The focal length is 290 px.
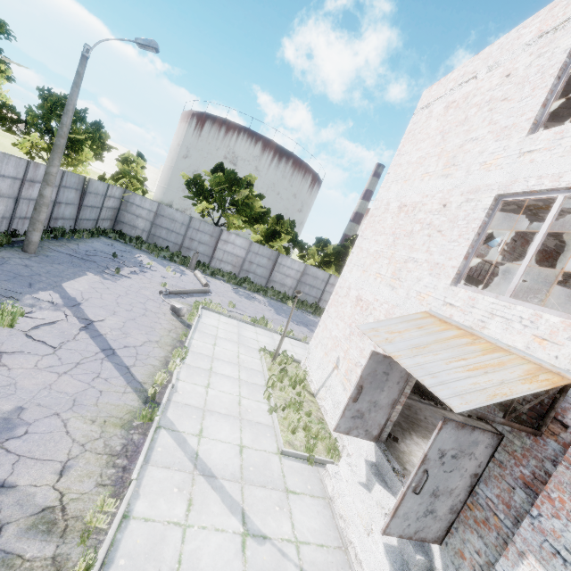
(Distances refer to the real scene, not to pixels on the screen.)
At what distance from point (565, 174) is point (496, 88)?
408 cm

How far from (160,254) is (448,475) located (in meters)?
22.7

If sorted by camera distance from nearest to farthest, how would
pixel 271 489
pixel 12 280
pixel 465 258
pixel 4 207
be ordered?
1. pixel 271 489
2. pixel 465 258
3. pixel 12 280
4. pixel 4 207

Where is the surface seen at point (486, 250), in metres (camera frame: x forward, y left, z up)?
(13.14, -9.26, 1.62)

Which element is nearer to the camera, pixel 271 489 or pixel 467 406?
pixel 467 406

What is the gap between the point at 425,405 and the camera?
36.1 feet

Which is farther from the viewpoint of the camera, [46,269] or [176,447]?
[46,269]

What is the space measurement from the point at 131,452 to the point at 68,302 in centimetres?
683

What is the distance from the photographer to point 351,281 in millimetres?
11273

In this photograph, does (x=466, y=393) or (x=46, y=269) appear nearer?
(x=466, y=393)

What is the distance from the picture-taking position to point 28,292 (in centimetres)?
944

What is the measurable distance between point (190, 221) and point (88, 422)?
22.3 m

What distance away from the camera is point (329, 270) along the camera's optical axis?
107 feet

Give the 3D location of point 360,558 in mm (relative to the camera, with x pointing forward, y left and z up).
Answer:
(5062, -1337, -4833)

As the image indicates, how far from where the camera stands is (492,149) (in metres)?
6.87

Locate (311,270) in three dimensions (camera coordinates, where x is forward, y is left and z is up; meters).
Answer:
(28.91, -2.66, 1.49)

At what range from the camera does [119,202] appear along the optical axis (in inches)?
961

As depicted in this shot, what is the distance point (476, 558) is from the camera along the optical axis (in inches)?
167

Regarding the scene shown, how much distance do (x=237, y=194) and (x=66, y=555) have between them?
2576 cm

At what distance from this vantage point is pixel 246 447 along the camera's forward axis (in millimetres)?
6828

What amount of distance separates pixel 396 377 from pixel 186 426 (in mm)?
5054

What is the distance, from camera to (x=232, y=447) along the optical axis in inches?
262

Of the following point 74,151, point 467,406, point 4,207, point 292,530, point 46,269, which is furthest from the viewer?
point 74,151
